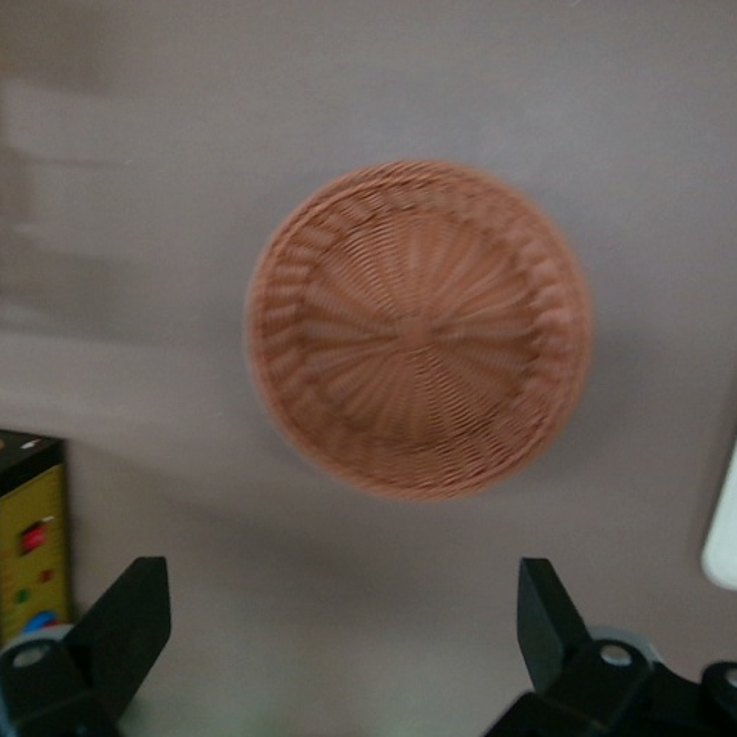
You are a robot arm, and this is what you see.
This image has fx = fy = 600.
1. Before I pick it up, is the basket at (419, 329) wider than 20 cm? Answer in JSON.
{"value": true}
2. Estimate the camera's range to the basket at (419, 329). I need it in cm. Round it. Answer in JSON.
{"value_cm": 55}
